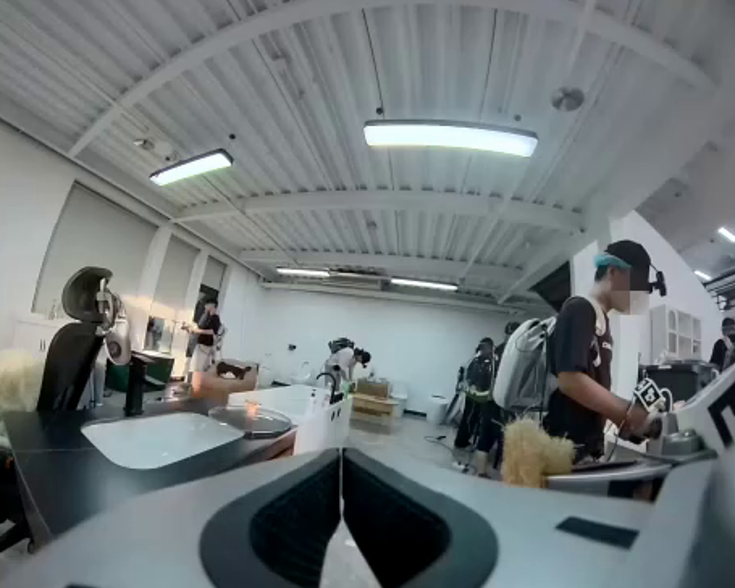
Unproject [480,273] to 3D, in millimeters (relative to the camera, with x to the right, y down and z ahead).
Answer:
(1877, -363, 3950)

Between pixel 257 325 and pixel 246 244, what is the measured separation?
186.6cm

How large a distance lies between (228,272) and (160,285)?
1.58 metres

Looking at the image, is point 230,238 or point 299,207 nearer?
point 299,207

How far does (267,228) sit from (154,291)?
7.104 feet

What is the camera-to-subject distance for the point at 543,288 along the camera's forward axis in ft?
12.08

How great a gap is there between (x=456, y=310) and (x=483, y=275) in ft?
3.78

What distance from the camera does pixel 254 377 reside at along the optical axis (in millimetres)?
3198

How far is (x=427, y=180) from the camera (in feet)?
8.05

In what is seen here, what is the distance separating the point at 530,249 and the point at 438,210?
5.697ft

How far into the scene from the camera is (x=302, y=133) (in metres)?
1.98

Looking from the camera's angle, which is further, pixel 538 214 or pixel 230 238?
pixel 230 238

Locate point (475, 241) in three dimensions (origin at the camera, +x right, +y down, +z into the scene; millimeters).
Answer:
(1559, -777, 3435)

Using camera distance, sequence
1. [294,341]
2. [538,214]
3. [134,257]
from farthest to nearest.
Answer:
[294,341]
[134,257]
[538,214]

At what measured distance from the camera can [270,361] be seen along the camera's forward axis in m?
5.06

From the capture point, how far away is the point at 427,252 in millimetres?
4021

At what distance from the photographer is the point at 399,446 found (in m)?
2.79

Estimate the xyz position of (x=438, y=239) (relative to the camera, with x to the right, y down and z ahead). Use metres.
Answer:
(1.042, -0.803, 3.566)

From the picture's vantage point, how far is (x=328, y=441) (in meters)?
2.08

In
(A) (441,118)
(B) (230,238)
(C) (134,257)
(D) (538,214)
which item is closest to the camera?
(A) (441,118)

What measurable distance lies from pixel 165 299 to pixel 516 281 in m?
5.94

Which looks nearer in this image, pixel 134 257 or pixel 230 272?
pixel 134 257

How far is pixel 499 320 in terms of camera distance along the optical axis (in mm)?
4749
